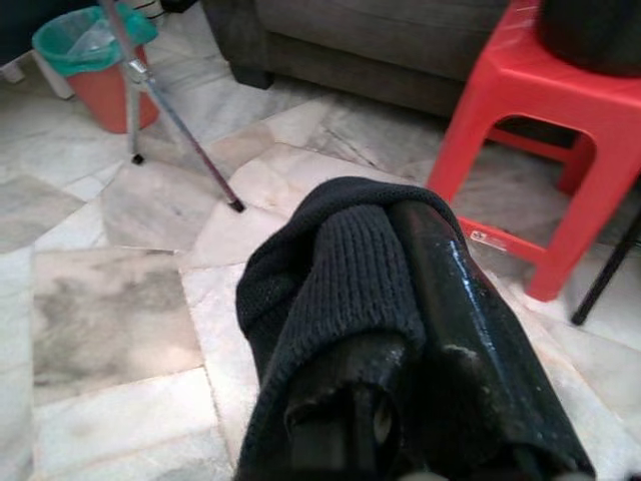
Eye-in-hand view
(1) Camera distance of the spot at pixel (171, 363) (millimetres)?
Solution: 771 mm
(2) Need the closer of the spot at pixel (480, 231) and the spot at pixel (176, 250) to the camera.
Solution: the spot at pixel (480, 231)
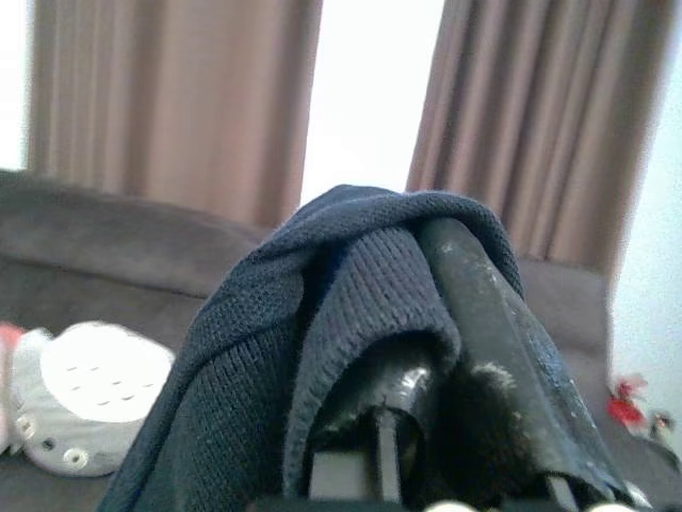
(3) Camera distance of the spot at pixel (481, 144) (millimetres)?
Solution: 1187 mm
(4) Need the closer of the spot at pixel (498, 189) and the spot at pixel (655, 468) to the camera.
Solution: the spot at pixel (655, 468)
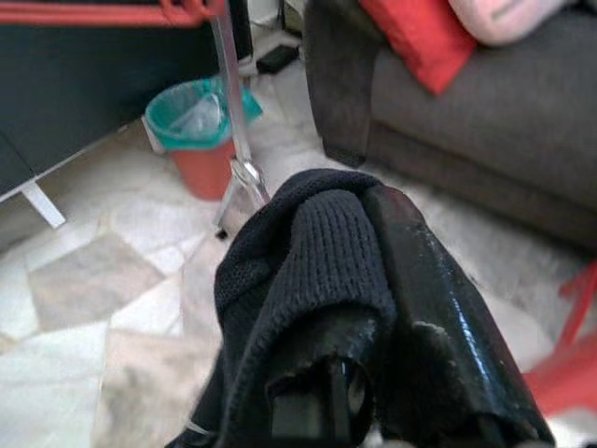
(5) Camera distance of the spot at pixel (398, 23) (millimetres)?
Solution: 690 mm
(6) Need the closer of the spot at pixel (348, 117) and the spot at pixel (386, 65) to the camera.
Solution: the spot at pixel (386, 65)
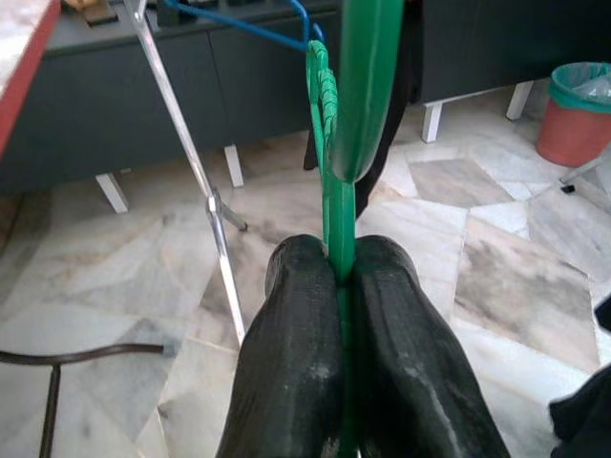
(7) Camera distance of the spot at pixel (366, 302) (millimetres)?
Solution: 70 mm
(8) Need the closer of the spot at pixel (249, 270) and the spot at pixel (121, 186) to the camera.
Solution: the spot at pixel (249, 270)
